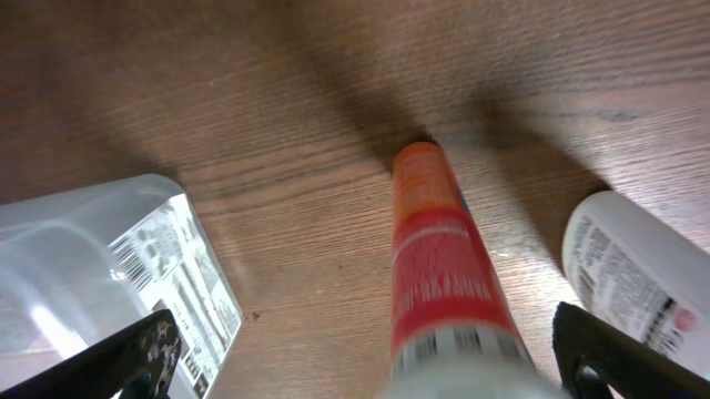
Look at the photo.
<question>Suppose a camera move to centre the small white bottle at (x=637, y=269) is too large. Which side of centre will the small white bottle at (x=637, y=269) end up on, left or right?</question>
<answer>Left.</answer>
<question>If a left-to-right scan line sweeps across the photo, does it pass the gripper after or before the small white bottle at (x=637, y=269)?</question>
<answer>Before.</answer>
